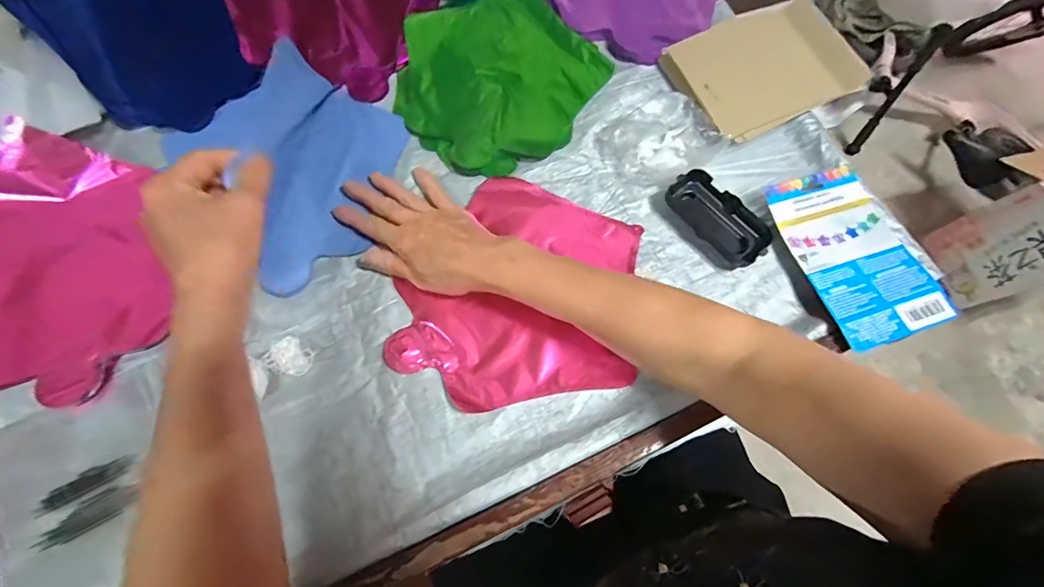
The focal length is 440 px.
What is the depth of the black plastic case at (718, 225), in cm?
45.2
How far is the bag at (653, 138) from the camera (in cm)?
47.8
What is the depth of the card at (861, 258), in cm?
44.3
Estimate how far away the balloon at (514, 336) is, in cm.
42.8
